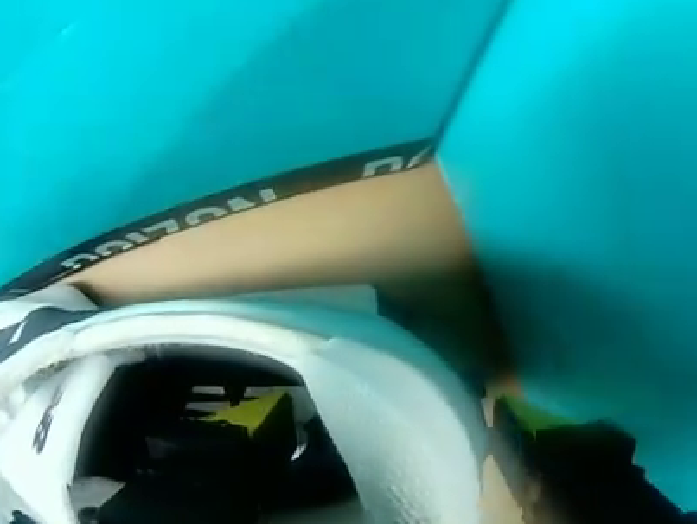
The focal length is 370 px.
Depth reading at the spot at (x=535, y=63) in centimeters? 7.5 centimeters
Depth check: is the spot at (x=588, y=180) in front of the spot at (x=201, y=291) from the camera's point of view? Write 1 for yes and 0 for no. 1
Which of these is closer to the viewer: the spot at (x=156, y=56) or the spot at (x=151, y=196)? The spot at (x=156, y=56)
Distance of the spot at (x=602, y=211) from the lens in centimeters? 7.3 centimeters
Is the separation between the spot at (x=384, y=144) and the camera under 8.1 centimeters? Write 1 for yes and 0 for no. 0
How far would I have to move to get from the spot at (x=201, y=291) to the spot at (x=602, y=211) in a straight line in centimeters? 15.4 centimeters
